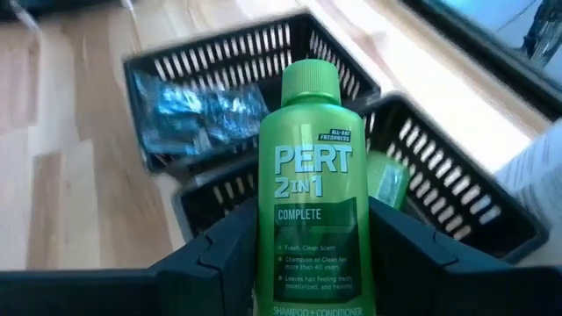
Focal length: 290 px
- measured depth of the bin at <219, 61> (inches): 9.4
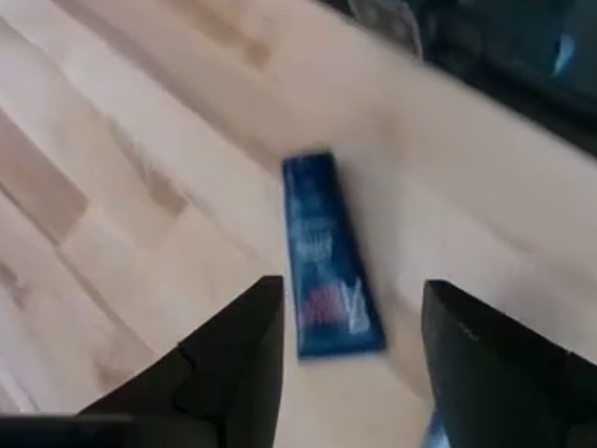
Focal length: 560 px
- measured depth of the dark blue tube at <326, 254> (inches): 10.6
